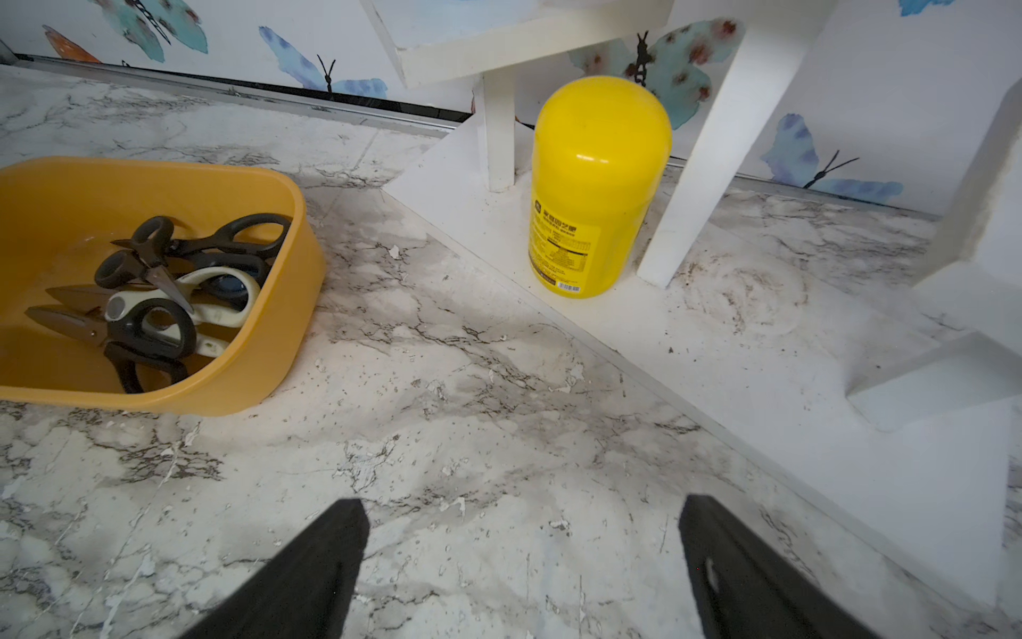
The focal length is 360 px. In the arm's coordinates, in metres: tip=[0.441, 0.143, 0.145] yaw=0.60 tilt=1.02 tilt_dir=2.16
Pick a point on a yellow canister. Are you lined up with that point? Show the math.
Yellow canister: pixel (600, 188)
Going straight down, the gripper lands at: (509, 540)
Offset right in the image: about 0.041 m
Offset up in the image: about 0.140 m
Image right, in the arm's axes = (cos(yaw), sin(yaw)) = (cos(0.60), sin(0.60)) = (0.825, 0.565)
Image up, in the arm's axes = (-sin(yaw), cos(yaw)) = (-0.565, 0.825)
Move = offset right * image right + offset up * image up = 0.041 * (0.825, 0.565) + 0.140 * (-0.565, 0.825) = (-0.045, 0.139) m
Target = tip + move = (0.441, 0.143) + (-0.045, 0.139) = (0.396, 0.282) m
Distance to move = sqrt((-0.045)^2 + 0.139^2) = 0.146 m
Lined up (within 0.02 m)? 0.146 >= 0.02, so no
